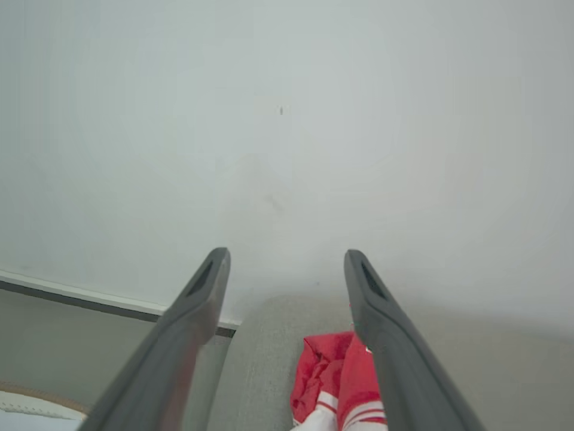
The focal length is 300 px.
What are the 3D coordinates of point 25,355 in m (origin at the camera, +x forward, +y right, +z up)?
(0.621, -0.602, -0.320)

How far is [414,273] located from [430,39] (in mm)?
384

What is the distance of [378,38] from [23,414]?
32.80 inches

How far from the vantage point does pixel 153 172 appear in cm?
53.2

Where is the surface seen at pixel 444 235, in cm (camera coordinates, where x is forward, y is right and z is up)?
(50.2, 27.1, -3.5)

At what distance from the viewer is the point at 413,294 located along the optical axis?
1.907ft

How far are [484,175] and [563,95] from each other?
5.21 inches

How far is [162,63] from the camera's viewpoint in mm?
436

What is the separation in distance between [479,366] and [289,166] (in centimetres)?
42.1

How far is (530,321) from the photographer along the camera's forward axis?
560mm

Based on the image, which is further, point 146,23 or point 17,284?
point 17,284

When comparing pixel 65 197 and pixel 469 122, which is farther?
pixel 65 197

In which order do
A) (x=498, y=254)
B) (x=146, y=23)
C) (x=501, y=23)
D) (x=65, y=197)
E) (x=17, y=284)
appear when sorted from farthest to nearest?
(x=17, y=284)
(x=65, y=197)
(x=498, y=254)
(x=146, y=23)
(x=501, y=23)

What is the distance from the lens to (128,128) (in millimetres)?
496

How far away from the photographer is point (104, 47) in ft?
1.431

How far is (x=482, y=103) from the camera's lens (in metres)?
0.393

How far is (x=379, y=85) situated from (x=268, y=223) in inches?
11.35

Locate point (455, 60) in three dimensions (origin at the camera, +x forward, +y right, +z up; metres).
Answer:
(0.375, 0.211, 0.195)

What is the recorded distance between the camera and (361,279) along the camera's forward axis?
9.1 centimetres

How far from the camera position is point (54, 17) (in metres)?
0.425

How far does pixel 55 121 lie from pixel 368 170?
0.538 metres

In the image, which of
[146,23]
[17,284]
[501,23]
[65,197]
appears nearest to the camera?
[501,23]

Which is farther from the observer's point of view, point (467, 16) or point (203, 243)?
point (203, 243)
